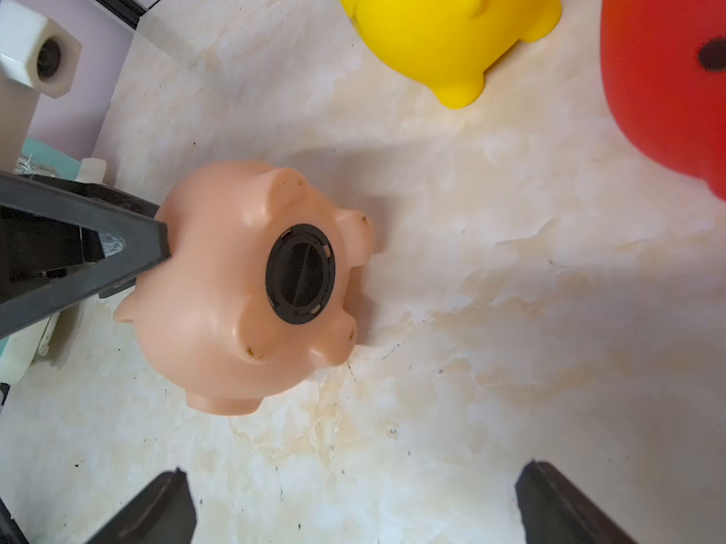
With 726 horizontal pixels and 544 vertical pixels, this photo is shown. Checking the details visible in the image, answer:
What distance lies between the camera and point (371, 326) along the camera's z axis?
0.744ft

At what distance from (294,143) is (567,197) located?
0.699 feet

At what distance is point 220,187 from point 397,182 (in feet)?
0.362

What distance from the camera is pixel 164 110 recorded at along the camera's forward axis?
1.669 feet

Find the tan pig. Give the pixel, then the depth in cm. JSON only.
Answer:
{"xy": [220, 306], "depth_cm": 15.9}

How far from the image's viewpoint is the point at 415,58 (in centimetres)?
19.1

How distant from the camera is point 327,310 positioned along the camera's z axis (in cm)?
19.5

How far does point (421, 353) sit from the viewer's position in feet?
0.670

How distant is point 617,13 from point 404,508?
19.6cm

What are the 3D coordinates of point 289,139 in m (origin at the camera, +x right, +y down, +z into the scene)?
(-0.062, -0.103, 0.325)

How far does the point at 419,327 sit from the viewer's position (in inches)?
8.22

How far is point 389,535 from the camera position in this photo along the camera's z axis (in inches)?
7.41

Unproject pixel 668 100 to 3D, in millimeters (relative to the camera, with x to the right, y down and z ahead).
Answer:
(84, -44, 110)

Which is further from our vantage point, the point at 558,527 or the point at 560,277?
the point at 560,277

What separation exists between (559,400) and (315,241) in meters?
0.123

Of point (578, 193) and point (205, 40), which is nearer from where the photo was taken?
point (578, 193)

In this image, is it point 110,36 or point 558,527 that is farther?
point 110,36

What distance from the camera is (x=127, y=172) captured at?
1.725 ft
